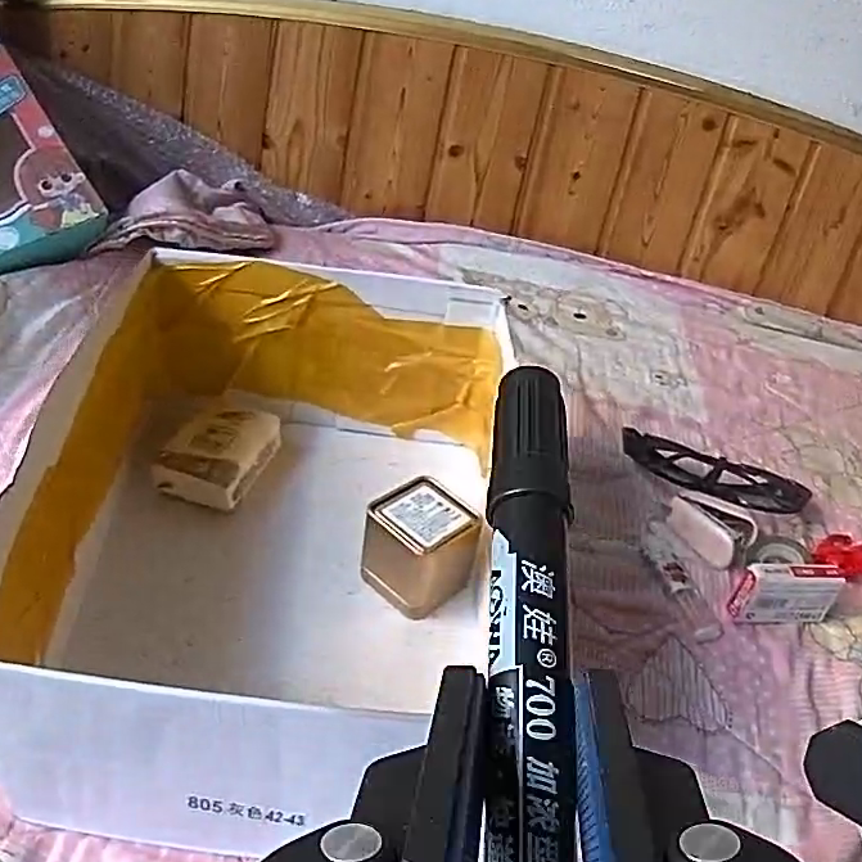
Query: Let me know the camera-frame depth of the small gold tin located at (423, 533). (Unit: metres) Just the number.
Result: 0.400
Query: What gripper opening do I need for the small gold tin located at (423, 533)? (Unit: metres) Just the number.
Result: 0.065
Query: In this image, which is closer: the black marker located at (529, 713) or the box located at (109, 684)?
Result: black marker
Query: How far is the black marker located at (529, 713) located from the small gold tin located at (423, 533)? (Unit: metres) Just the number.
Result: 0.290
